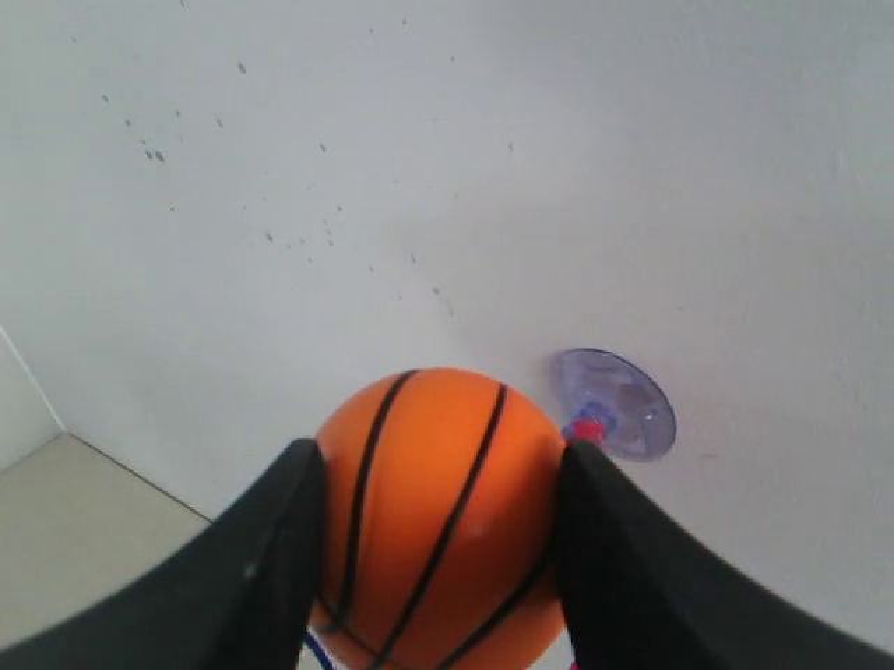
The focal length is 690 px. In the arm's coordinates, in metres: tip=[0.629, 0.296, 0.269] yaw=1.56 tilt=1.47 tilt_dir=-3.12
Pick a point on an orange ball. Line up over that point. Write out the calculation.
Orange ball: at (433, 510)
Spot straight below the gripper: (442, 489)
Error right in the image ≈ 0.000 m
Error up in the image ≈ -0.012 m
Image right, in the arm's axes = (cos(yaw), sin(yaw)) = (cos(1.56), sin(1.56)) = (0.011, 1.000)
Image up, in the arm's axes = (-sin(yaw), cos(yaw)) = (-1.000, 0.011)
Move = error right × image right + error up × image up = 0.000 × (0.011, 1.000) + (-0.012) × (-1.000, 0.011) = (0.012, 0.000) m
Goal = tip + move = (0.629, 0.296) + (0.012, 0.000) = (0.641, 0.296) m
Distance to move = √(0.012² + 0.000²) = 0.012 m
Lined up to begin with (within 0.02 m)? 0.012 < 0.02, so yes
